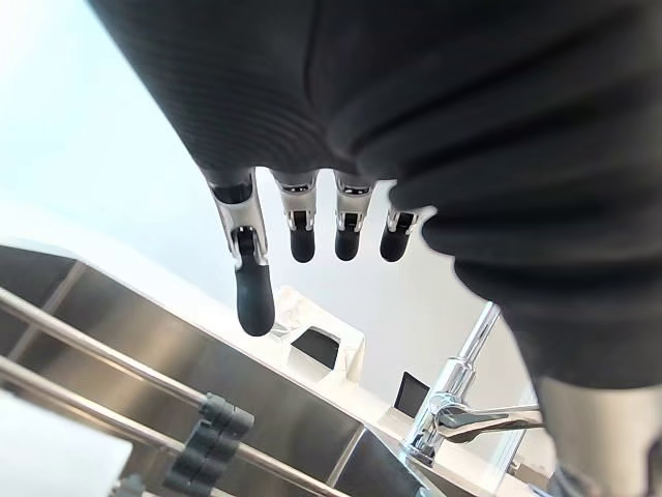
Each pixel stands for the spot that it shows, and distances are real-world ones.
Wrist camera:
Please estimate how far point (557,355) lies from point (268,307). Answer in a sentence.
Measured point to point, point (557,355) and point (268,307) are 10.4 centimetres apart.
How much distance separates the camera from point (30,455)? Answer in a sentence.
Point (30,455) is at a depth of 9.8 centimetres.
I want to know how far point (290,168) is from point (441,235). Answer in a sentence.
The direct distance between point (290,168) and point (441,235) works out to 4.9 centimetres.
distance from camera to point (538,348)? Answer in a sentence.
Along the camera's viewing axis, point (538,348) is 6.9 centimetres out.
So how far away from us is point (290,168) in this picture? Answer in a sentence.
The z-distance from the camera to point (290,168) is 9.2 centimetres.
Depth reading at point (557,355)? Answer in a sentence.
The camera sees point (557,355) at a depth of 6.6 centimetres.
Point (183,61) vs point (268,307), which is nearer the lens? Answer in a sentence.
In this photo, of point (183,61) and point (268,307), the one closer to the camera is point (183,61).
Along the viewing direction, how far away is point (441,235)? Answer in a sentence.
The picture puts point (441,235) at a depth of 6.8 centimetres.
